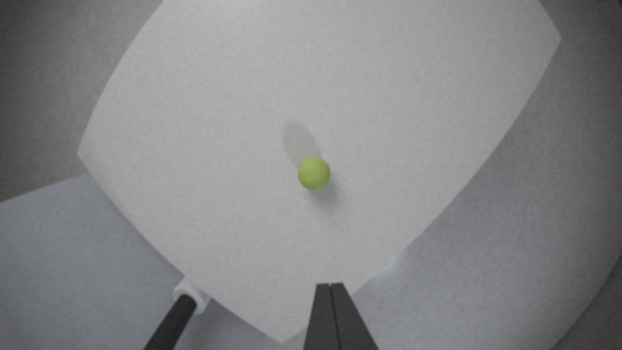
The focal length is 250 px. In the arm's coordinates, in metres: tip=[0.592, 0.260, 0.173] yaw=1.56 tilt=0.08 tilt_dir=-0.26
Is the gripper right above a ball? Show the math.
Ball: at (314, 173)
Spot straight below the gripper: (319, 181)
Error right in the image ≈ -0.008 m
Error up in the image ≈ 0.013 m
Image right, in the arm's axes = (cos(yaw), sin(yaw)) = (cos(1.56), sin(1.56)) = (0.011, 1.000)
Image up, in the arm's axes = (-sin(yaw), cos(yaw)) = (-1.000, 0.011)
Move = error right × image right + error up × image up = -0.008 × (0.011, 1.000) + 0.013 × (-1.000, 0.011) = (-0.013, -0.008) m
New position = tip + move = (0.592, 0.260) + (-0.013, -0.008) = (0.579, 0.252) m
Distance to move = √((-0.013)² + (-0.008)²) = 0.015 m
Lined up (within 0.02 m)? 0.015 < 0.02, so yes
